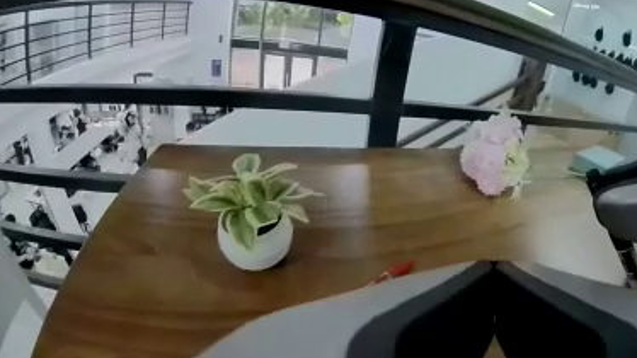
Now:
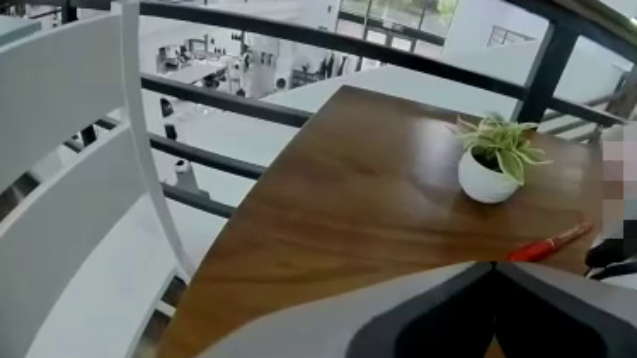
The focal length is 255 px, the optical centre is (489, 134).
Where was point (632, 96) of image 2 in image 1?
[537, 78]
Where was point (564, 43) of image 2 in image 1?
[401, 42]
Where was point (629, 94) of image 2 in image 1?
[533, 77]
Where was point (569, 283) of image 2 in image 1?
on the gripper
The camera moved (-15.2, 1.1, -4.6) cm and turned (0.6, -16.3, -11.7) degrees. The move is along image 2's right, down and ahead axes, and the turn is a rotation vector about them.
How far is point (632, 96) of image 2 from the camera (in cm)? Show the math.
Same point in image 1: (537, 78)
Lens distortion: too large to triangulate
Depth ≈ 230.0 cm
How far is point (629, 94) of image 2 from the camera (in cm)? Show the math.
Same point in image 1: (533, 77)
Lens distortion: too large to triangulate
Depth ≈ 230.3 cm
